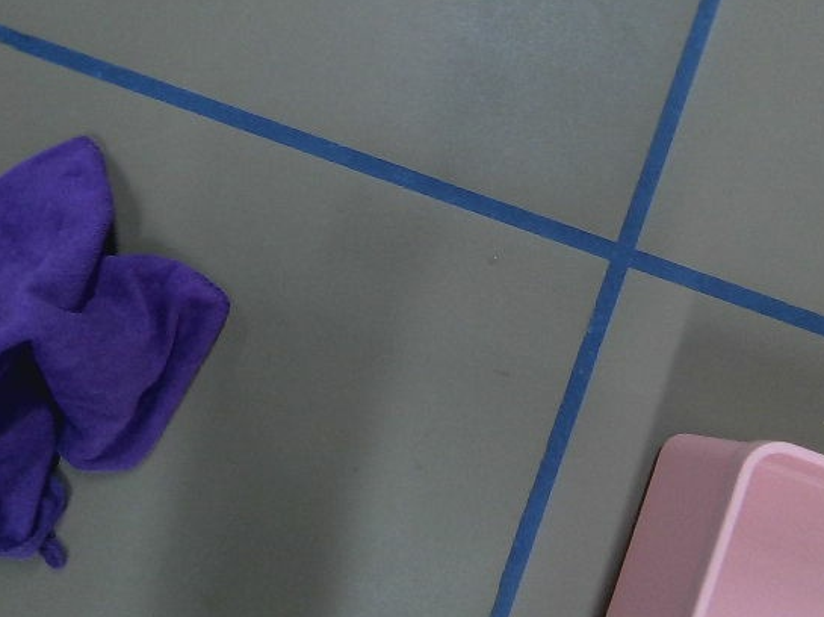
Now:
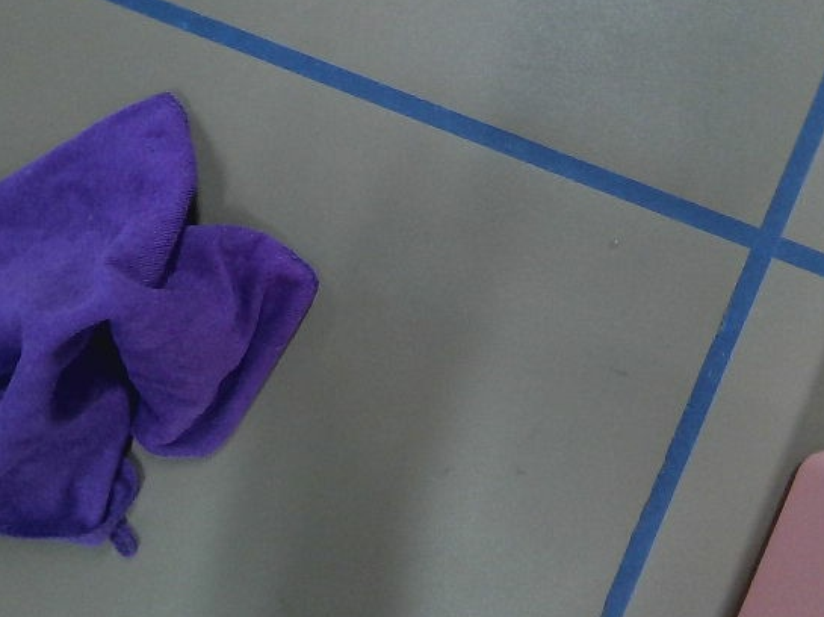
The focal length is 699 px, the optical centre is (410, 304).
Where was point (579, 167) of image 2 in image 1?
[460, 193]
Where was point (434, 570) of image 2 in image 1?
[345, 562]
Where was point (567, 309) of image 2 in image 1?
[455, 319]
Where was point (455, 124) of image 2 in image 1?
[349, 159]
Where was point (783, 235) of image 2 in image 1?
[637, 247]
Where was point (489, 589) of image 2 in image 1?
[395, 576]
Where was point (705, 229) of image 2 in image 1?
[570, 244]
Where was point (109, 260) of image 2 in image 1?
[29, 288]
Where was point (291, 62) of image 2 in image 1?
[199, 106]
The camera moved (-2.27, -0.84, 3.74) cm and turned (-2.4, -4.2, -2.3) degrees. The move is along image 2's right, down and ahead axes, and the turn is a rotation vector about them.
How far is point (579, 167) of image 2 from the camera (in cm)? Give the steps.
In image 1: (460, 193)
Lens distortion: small
With the camera's turn undone = (460, 193) rotated by (2.4, 4.2, 2.3) degrees = (518, 165)
Parallax in x = 518 - 579 = -61 px
Pixels from centre = 518 - 410 = 108 px
Depth = (focal length * move right - pixels from centre * move ahead) / parallax = (699 * (-2.27) - 108 * 3.74) / (-61) = (-1586.73 - 403.92) / (-61) = -1990.65 / (-61) = 32.6 cm
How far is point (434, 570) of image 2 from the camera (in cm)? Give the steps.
In image 1: (345, 562)
Lens distortion: small
With the camera's turn undone = (345, 562) rotated by (2.4, 4.2, 2.3) degrees = (387, 526)
Parallax in x = 387 - 434 = -47 px
Pixels from centre = 387 - 410 = -23 px
Depth = (focal length * move right - pixels from centre * move ahead) / parallax = (699 * (-2.27) - (-23) * 3.74) / (-47) = (-1586.73 - (-86.02)) / (-47) = -1500.71 / (-47) = 31.9 cm
